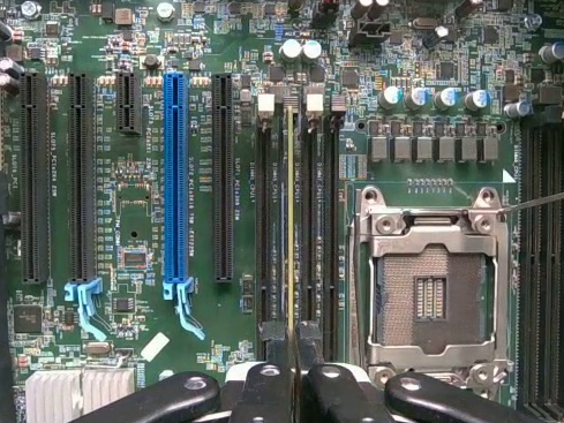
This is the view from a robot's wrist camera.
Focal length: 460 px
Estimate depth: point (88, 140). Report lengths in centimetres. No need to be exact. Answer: 19
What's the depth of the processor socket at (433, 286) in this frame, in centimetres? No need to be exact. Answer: 21
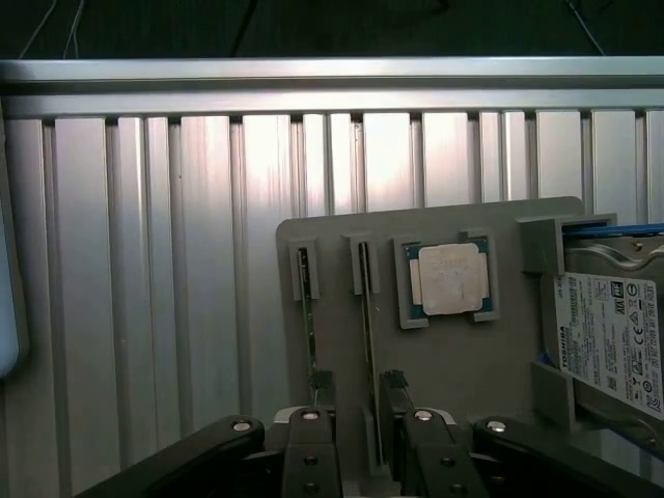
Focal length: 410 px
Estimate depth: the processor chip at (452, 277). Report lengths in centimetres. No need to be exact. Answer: 25
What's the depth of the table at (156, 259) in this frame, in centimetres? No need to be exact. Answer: 27
